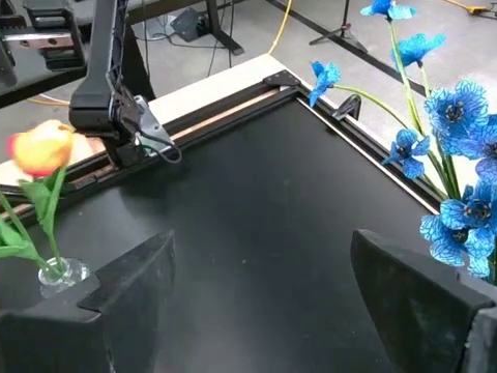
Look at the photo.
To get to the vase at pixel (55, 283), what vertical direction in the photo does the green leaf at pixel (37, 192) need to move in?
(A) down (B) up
A
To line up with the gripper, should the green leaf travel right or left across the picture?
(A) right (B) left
A
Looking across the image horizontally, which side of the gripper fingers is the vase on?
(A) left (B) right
A
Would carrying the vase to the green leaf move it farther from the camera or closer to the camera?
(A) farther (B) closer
B
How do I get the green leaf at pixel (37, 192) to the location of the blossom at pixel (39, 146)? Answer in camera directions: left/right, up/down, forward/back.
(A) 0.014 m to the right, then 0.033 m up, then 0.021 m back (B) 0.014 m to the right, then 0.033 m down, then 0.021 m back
A
